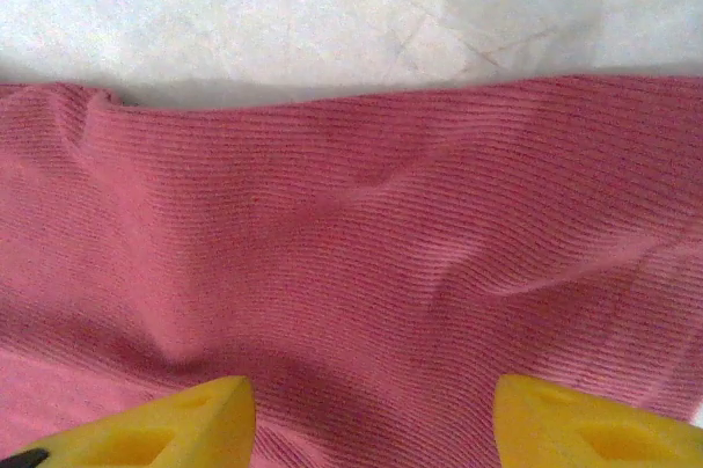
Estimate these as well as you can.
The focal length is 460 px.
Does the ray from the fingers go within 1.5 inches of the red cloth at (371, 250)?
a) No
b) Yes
b)
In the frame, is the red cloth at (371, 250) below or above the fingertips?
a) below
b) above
b)
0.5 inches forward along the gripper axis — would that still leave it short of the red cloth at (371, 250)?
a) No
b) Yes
b)
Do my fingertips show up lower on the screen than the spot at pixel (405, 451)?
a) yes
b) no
b)
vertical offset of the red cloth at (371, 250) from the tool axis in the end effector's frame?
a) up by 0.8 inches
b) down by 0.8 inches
a)
